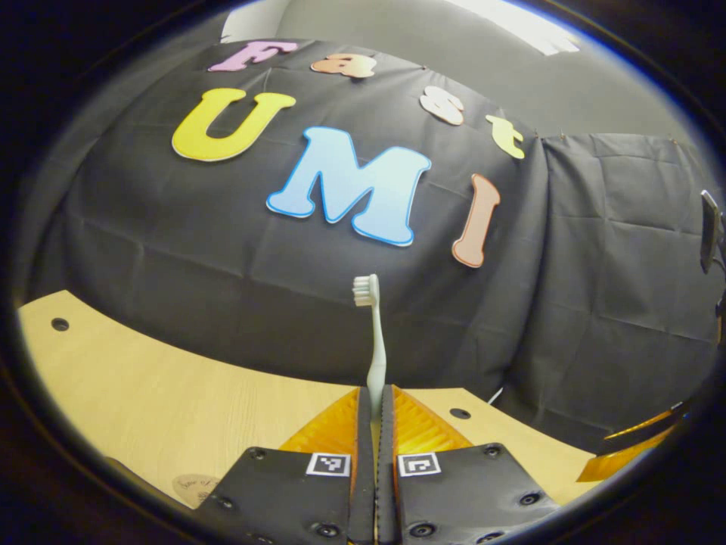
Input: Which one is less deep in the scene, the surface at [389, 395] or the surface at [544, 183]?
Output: The surface at [389, 395] is closer.
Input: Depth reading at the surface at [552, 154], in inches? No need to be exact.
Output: 33 in.
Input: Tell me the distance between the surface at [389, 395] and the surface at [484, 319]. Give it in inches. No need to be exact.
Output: Around 31 in, point to point.
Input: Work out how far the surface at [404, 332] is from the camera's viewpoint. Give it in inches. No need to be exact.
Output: The depth is 27 in.
